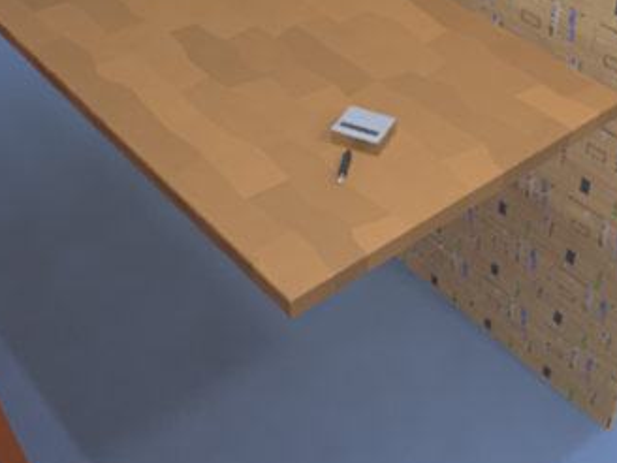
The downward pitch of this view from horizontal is 44 degrees.
